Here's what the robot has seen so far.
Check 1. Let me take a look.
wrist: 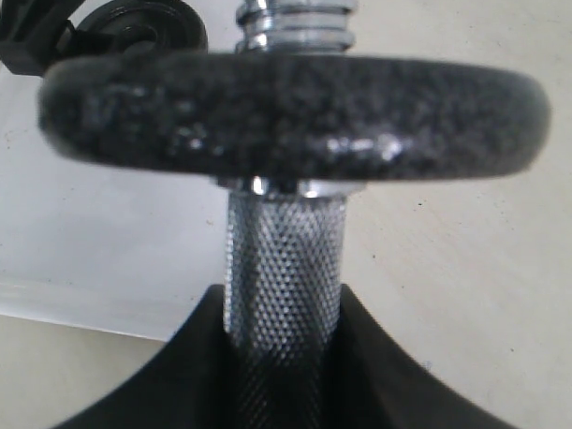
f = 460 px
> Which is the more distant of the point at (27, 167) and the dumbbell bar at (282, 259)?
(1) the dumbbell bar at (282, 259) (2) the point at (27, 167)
2
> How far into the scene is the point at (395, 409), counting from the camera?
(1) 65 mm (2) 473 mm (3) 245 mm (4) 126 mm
1
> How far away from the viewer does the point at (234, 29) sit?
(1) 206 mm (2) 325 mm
2
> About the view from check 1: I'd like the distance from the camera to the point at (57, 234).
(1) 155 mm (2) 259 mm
2
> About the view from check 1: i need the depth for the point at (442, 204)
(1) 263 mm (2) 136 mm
1
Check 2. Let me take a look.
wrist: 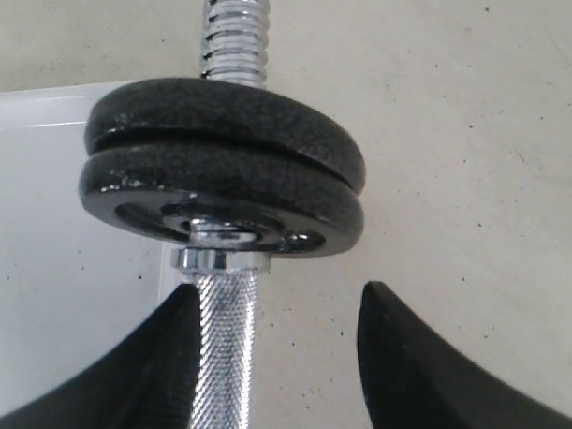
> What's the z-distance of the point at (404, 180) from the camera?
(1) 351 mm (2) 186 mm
2
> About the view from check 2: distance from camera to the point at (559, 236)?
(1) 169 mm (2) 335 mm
1
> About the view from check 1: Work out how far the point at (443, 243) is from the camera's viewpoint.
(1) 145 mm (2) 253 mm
2
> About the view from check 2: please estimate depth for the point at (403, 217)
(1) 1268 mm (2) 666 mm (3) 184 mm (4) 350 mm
3
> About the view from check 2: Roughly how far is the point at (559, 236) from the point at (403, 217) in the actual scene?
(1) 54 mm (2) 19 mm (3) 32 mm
1
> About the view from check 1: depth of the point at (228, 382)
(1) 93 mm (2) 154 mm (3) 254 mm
1
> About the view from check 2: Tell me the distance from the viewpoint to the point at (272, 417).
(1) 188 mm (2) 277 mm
1
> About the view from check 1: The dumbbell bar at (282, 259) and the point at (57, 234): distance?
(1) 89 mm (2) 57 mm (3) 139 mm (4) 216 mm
4
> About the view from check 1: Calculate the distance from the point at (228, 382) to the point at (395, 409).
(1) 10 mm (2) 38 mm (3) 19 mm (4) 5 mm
2
